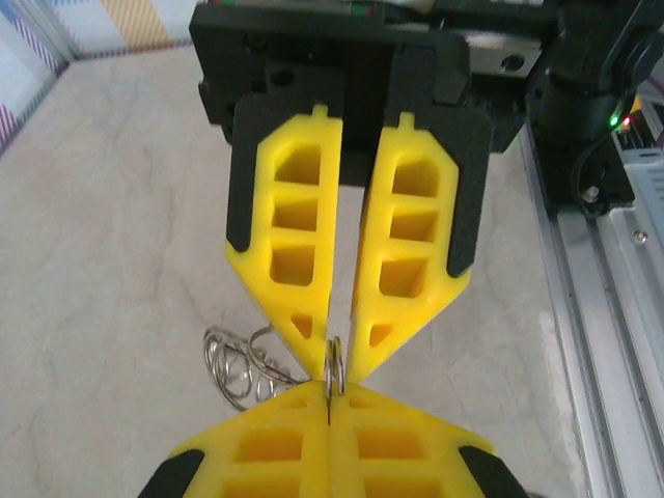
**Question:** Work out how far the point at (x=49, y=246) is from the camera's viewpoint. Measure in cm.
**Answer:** around 47 cm

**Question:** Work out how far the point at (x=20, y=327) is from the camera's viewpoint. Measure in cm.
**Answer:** around 41 cm

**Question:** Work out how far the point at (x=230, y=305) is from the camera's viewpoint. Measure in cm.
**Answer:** around 38 cm

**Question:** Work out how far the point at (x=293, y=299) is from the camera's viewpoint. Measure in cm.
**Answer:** around 9 cm

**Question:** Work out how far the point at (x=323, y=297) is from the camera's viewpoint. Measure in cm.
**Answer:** around 9 cm

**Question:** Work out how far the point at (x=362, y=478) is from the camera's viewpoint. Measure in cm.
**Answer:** around 6 cm

